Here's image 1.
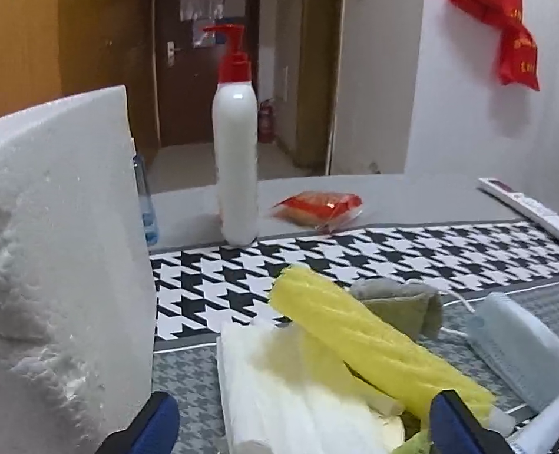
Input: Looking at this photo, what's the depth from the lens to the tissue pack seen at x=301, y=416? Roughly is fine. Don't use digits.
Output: Thirteen centimetres.
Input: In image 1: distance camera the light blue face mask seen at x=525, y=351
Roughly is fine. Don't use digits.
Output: Seventeen centimetres.
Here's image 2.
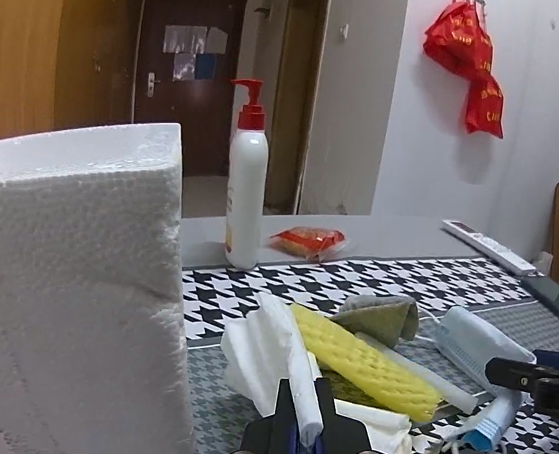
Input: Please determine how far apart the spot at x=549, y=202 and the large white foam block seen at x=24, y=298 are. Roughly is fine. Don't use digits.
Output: Two hundred forty-eight centimetres.
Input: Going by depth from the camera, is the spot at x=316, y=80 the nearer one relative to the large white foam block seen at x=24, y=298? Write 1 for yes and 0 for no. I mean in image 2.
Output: 0
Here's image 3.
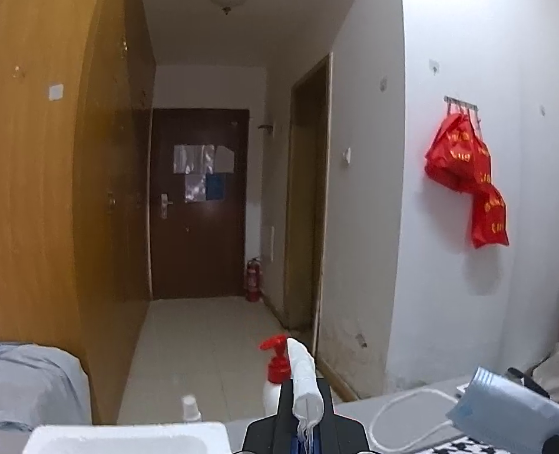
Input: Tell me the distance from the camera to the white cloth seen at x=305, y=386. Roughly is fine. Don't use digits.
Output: Nine centimetres.
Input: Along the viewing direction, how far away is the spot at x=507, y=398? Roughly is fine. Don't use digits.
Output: Sixteen centimetres.
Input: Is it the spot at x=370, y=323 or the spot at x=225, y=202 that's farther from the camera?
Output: The spot at x=225, y=202.
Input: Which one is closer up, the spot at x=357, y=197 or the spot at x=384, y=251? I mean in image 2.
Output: The spot at x=384, y=251.
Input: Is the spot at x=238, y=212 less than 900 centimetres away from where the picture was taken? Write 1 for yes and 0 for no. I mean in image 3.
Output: 1
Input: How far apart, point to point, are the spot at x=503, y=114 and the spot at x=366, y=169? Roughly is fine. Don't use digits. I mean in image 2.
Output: Seventy-nine centimetres.
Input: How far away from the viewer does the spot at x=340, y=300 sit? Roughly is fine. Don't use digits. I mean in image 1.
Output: Fourteen centimetres.
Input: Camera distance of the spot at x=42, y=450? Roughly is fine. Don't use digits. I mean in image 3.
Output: Twenty-one centimetres.
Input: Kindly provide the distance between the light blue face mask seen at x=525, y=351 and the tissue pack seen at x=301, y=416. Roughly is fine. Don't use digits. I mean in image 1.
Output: Fifteen centimetres.
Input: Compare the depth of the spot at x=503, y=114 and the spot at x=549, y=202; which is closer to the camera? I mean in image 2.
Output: The spot at x=503, y=114.
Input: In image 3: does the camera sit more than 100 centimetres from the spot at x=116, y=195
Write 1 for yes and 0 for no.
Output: 1
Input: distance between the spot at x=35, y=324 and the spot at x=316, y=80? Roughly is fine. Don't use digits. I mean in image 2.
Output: Two hundred seventeen centimetres.
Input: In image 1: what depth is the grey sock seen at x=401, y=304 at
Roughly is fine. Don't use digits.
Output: Eighteen centimetres.
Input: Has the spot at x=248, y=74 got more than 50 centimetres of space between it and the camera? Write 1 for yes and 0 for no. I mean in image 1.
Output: 0
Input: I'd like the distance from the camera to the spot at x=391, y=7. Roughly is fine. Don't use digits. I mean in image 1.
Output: One hundred twenty-nine centimetres.
